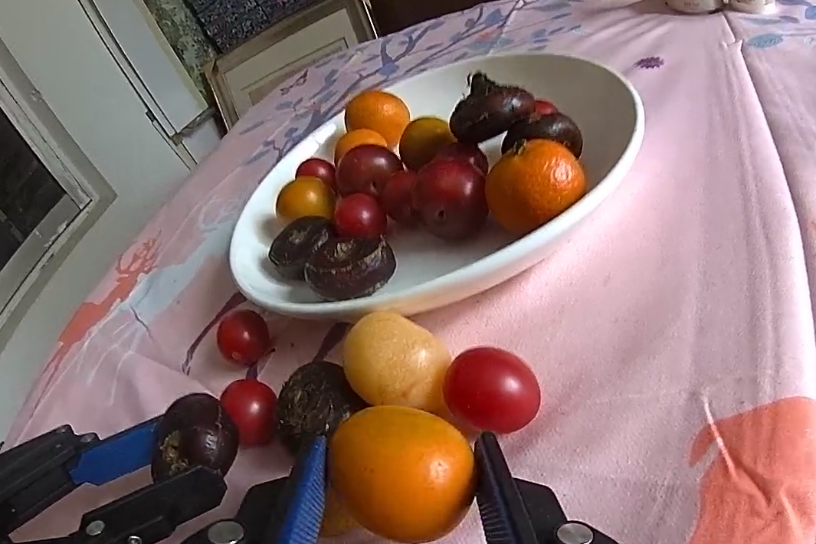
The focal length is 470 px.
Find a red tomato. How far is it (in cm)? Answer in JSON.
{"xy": [490, 386], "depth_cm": 14.9}
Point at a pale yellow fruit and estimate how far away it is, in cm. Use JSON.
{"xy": [397, 362], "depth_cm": 16.2}
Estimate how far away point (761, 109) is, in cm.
20.4
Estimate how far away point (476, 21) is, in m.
0.521
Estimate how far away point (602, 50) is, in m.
0.336
